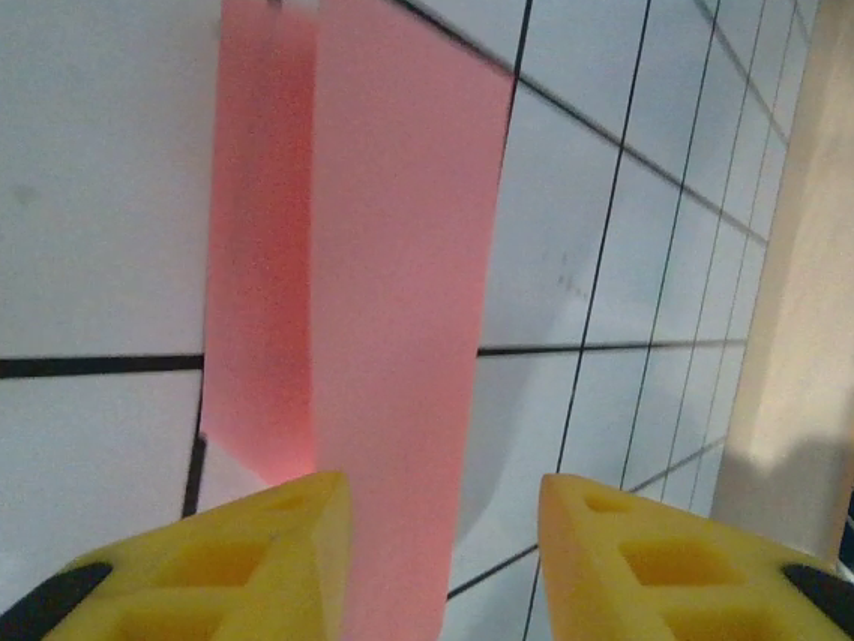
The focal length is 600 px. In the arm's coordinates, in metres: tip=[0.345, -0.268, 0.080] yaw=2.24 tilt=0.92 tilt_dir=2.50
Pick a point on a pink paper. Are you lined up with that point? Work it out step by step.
Pink paper: pixel (258, 276)
Going straight down, the gripper lands at: (201, 386)
Offset right in the image ~ 0.017 m
Offset up in the image ~ 0.022 m
Image right, in the arm's axes = (cos(yaw), sin(yaw)) = (cos(2.24), sin(2.24)) = (-0.620, 0.784)
Image up, in the arm's axes = (-sin(yaw), cos(yaw)) = (-0.784, -0.620)
Move = offset right * image right + offset up * image up = 0.017 * (-0.620, 0.784) + 0.022 * (-0.784, -0.620) = (-0.028, 0.000) m
Goal = tip + move = (0.345, -0.268) + (-0.028, 0.000) = (0.317, -0.268) m
Distance to move = sqrt((-0.028)**2 + 0.000**2) = 0.028 m
Lined up (within 0.02 m)? 0.028 >= 0.02, so no
